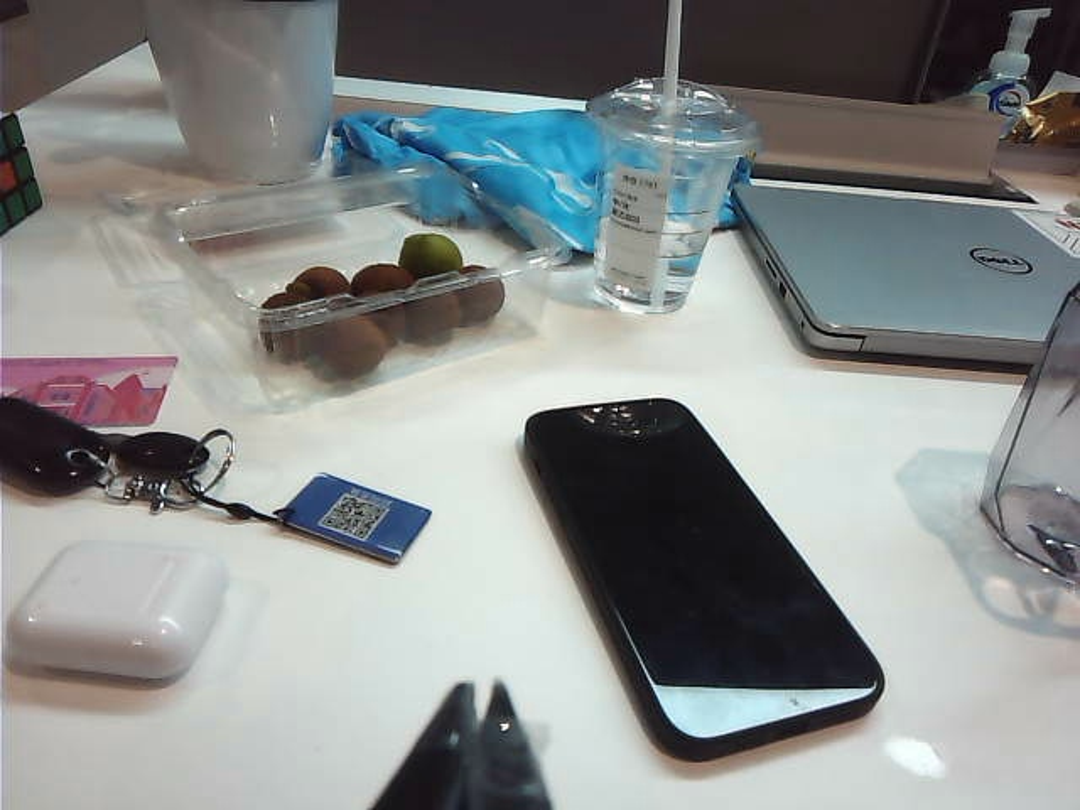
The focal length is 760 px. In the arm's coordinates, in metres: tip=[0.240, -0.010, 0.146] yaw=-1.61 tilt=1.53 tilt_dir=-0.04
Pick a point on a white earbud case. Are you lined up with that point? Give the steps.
White earbud case: at (117, 610)
Going straight down, the gripper lands: below the picture
Offset right in the picture: about -0.113 m
Offset up in the picture: about 0.101 m
Picture right, in the arm's axes = (cos(yaw), sin(yaw)) = (cos(-1.61), sin(-1.61)) = (-0.039, -0.999)
Picture up, in the arm's axes = (-sin(yaw), cos(yaw)) = (0.999, -0.039)
Move = offset right * picture right + offset up * picture up = -0.113 * (-0.039, -0.999) + 0.101 * (0.999, -0.039) = (0.105, 0.109) m
Target = tip + move = (0.240, -0.010) + (0.105, 0.109) = (0.345, 0.099) m
Distance to move = sqrt(0.105^2 + 0.109^2) = 0.151 m
Lined up (within 0.02 m)? 0.151 >= 0.02, so no
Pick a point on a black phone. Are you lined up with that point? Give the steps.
Black phone: at (696, 566)
Going straight down, the gripper lands: below the picture
Offset right in the picture: about 0.069 m
Offset up in the picture: about 0.147 m
Picture right, in the arm's axes = (cos(yaw), sin(yaw)) = (cos(-1.61), sin(-1.61)) = (-0.039, -0.999)
Picture up, in the arm's axes = (-sin(yaw), cos(yaw)) = (0.999, -0.039)
Move = offset right * picture right + offset up * picture up = 0.069 * (-0.039, -0.999) + 0.147 * (0.999, -0.039) = (0.144, -0.075) m
Target = tip + move = (0.240, -0.010) + (0.144, -0.075) = (0.384, -0.085) m
Distance to move = sqrt(0.144^2 + (-0.075)^2) = 0.162 m
Lined up (within 0.02 m)? 0.162 >= 0.02, so no
